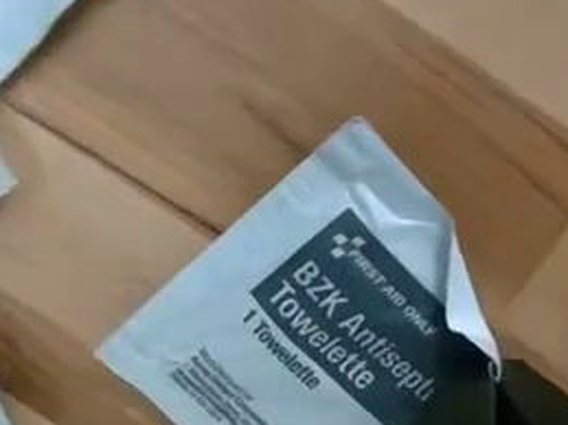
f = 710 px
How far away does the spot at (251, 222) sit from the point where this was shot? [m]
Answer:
0.108 metres.
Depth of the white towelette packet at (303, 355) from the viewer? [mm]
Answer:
110 millimetres.
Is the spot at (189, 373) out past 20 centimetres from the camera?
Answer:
No.
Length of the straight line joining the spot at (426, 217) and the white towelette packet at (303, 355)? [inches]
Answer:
1.1 inches.
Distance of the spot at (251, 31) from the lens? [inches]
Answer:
4.1 inches.
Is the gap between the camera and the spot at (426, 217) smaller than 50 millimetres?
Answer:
No.
